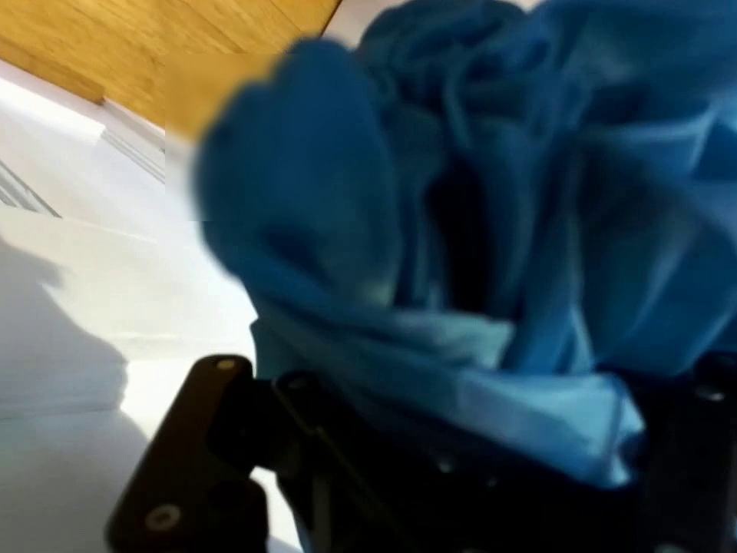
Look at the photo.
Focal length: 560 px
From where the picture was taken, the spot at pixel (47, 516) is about 0.179 m away.
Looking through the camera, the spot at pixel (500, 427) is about 0.099 m away.
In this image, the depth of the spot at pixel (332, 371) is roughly 0.114 m.
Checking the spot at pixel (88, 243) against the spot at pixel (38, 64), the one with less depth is the spot at pixel (88, 243).
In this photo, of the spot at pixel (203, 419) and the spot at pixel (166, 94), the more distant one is the spot at pixel (166, 94).
